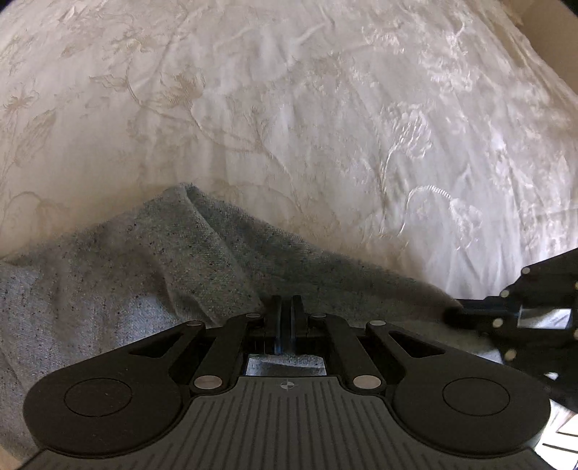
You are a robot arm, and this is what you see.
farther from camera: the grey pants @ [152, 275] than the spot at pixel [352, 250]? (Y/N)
N
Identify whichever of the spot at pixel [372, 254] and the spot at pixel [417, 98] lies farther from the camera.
The spot at pixel [417, 98]
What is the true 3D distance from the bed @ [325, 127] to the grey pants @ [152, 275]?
Approximately 14.9 cm
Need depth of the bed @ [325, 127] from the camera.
Approximately 17.7 cm
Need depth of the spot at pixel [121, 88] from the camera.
Approximately 16.0 cm
